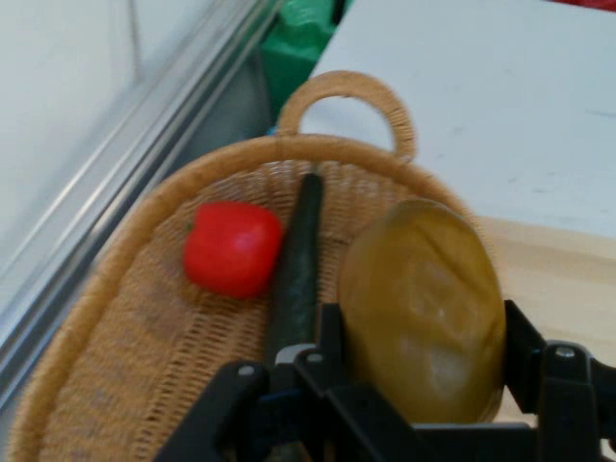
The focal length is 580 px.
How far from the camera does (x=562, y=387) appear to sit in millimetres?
116

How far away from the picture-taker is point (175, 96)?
659 millimetres

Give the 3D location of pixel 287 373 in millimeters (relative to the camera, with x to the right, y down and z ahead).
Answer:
(-5, 35, 141)

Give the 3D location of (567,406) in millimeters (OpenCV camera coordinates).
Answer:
(48, 33, 109)

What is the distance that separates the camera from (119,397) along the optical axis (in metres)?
0.401

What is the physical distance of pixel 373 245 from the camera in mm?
172

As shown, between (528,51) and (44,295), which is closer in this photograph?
(44,295)

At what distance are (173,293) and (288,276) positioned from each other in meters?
0.105

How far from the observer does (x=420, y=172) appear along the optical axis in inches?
16.62

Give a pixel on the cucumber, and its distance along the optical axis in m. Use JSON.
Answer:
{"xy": [299, 261], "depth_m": 0.404}

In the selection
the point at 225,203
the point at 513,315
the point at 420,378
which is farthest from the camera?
the point at 225,203

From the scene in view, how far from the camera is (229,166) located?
1.483 feet

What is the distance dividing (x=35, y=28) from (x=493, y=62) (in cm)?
44.8

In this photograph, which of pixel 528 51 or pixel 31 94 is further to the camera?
pixel 528 51

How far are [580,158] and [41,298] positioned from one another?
500 millimetres

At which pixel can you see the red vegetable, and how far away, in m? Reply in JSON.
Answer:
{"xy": [232, 248], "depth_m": 0.397}

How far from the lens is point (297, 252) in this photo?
0.408 meters

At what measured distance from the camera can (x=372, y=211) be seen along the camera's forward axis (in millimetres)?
461

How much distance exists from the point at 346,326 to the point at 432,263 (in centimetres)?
3.1
